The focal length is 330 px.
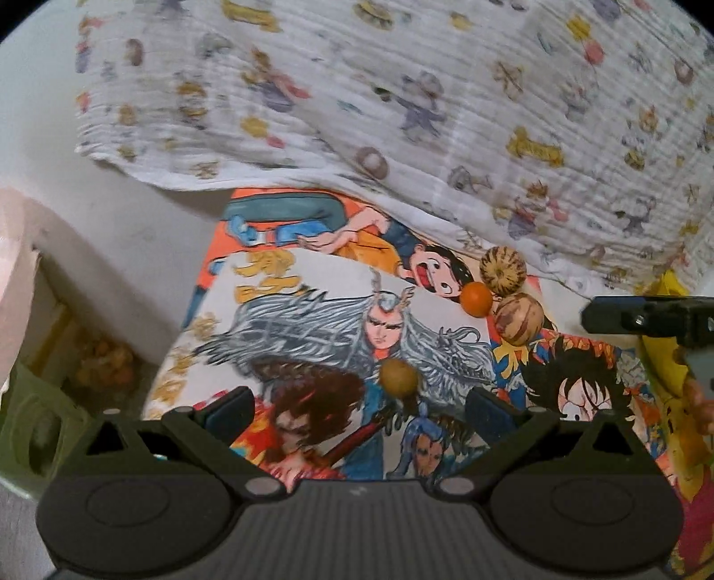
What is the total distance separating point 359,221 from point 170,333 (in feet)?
1.850

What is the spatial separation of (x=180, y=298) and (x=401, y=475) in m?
0.537

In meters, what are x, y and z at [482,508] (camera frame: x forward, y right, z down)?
(0.050, 0.023, 0.037)

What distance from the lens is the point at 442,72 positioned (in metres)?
0.233

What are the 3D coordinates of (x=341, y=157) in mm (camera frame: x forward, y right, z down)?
(317, -20, -157)

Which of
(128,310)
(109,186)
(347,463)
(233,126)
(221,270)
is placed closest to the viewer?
(347,463)

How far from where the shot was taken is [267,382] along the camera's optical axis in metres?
0.204

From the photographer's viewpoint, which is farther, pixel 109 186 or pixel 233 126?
pixel 109 186

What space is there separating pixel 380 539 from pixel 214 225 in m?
0.466

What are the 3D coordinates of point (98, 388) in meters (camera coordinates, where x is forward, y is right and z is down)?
(0.688, -0.732, 0.221)

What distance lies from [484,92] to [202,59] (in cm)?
28.4

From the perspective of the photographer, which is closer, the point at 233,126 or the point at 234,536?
the point at 234,536

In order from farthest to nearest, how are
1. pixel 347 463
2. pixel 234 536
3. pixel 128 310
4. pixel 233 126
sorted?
pixel 128 310
pixel 233 126
pixel 347 463
pixel 234 536

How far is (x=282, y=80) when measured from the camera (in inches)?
10.16

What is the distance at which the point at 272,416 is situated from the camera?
0.189m

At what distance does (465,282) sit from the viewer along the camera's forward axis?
34.4 cm

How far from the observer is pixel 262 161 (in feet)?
1.063

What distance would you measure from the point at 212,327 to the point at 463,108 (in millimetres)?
285

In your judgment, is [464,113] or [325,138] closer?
[464,113]

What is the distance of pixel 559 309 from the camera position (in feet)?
1.204

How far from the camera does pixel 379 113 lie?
0.902 feet

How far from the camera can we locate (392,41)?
218 millimetres

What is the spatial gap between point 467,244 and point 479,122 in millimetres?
138
